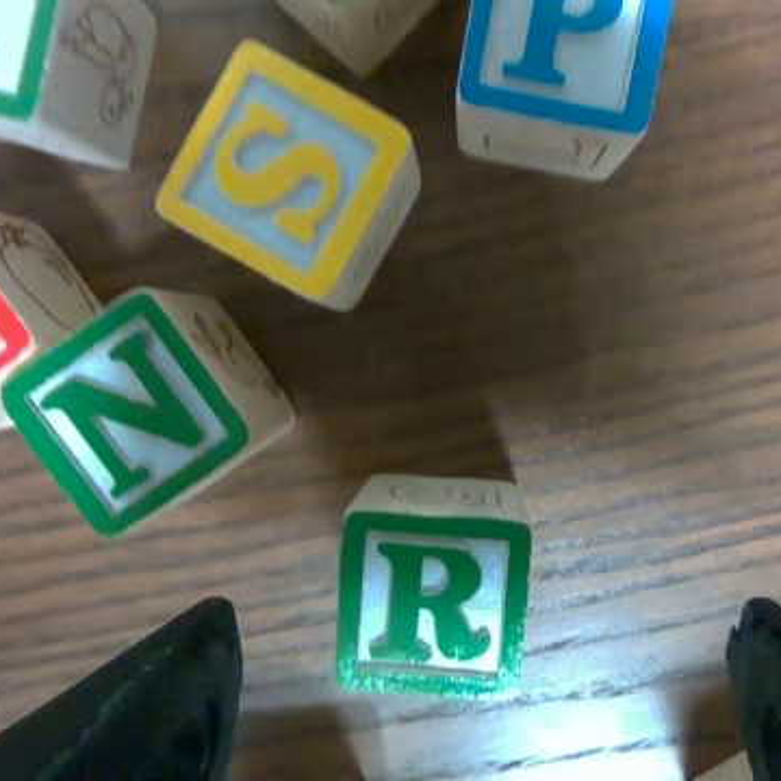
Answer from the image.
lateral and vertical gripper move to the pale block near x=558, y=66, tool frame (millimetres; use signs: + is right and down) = 13, -70
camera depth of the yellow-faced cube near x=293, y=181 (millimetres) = 106
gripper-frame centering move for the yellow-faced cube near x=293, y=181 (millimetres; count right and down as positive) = -27, -54
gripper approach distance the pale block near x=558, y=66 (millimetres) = 46
